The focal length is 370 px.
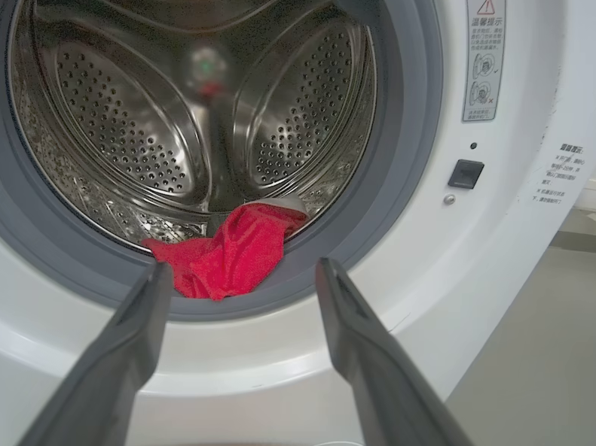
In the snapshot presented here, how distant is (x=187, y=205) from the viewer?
0.638 meters

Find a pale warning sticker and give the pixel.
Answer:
(484, 56)

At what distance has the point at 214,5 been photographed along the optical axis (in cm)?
49.8

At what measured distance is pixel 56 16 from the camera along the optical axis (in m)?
0.466

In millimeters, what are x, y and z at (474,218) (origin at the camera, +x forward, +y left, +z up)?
(311, -140, 3)

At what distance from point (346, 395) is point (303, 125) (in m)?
0.410

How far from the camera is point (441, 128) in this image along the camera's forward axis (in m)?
0.271

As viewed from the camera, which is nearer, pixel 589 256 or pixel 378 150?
pixel 378 150

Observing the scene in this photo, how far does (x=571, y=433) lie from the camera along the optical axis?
686 millimetres

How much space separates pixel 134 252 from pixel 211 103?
0.308 m

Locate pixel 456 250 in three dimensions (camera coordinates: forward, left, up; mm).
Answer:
(322, -130, -23)

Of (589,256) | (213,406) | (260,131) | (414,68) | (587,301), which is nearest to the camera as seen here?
(414,68)

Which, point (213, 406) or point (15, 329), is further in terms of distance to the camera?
point (213, 406)

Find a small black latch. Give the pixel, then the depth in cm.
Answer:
(466,174), 29.1 cm

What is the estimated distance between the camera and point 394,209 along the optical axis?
29.3 cm

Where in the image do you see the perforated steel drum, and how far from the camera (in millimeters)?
(126, 117), 551 millimeters

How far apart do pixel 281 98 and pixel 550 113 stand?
1.279 ft

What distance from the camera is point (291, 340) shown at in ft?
1.130

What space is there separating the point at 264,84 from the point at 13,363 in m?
0.469

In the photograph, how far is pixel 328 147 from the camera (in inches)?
24.93
